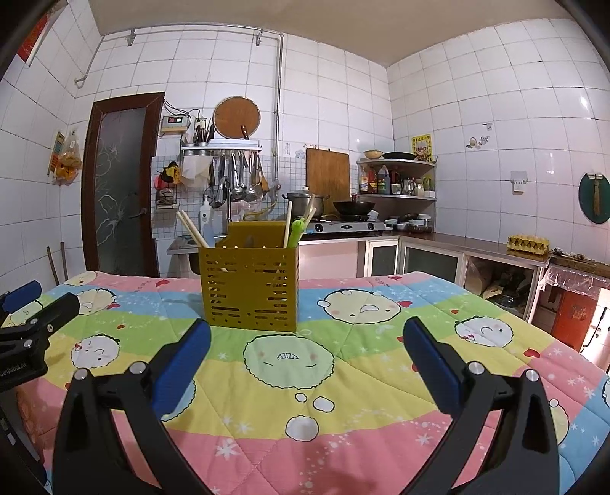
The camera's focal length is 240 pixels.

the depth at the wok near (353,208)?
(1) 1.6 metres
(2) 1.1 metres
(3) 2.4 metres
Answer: (1)
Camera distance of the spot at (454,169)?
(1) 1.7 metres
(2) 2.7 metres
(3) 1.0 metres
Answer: (1)
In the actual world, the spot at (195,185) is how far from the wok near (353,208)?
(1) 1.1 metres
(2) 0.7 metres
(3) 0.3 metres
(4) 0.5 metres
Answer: (1)
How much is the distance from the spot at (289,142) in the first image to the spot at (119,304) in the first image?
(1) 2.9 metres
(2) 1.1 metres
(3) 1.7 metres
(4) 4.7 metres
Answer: (3)
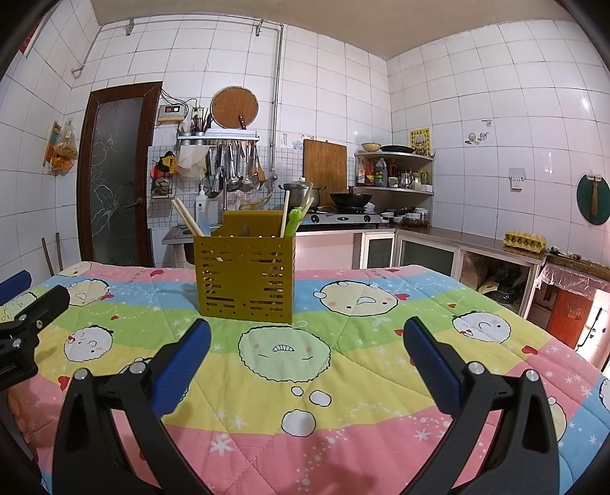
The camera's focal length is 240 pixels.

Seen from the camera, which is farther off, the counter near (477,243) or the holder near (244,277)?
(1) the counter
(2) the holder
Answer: (1)
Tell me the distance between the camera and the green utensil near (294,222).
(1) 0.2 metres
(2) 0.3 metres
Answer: (2)
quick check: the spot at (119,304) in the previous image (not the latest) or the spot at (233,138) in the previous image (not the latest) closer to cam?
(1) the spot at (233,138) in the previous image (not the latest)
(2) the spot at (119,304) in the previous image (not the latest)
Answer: (2)
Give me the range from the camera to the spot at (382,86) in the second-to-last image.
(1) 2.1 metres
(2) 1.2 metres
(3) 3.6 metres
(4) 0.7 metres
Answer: (1)
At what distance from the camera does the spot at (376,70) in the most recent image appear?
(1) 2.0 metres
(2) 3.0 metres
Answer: (1)
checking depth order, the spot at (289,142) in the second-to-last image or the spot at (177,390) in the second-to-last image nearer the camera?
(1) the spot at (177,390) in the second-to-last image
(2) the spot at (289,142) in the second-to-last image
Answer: (1)
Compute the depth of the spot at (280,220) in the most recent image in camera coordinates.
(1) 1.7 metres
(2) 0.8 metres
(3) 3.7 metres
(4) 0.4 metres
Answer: (4)
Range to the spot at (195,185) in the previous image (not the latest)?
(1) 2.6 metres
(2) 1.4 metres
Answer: (2)
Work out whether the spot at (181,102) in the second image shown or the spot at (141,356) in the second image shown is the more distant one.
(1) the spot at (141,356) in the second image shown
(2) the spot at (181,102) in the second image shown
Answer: (2)
